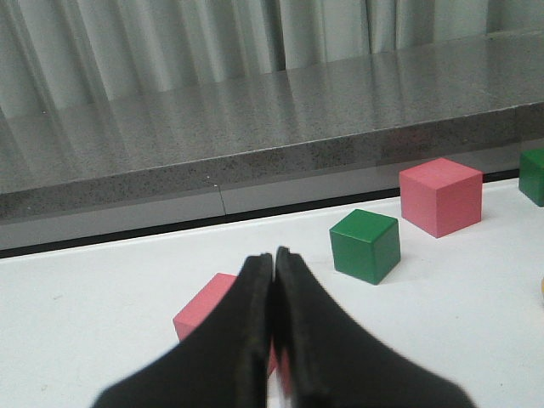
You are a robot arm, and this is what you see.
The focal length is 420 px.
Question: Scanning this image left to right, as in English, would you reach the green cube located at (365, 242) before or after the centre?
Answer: after

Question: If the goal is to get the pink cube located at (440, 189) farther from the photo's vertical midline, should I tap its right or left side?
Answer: left

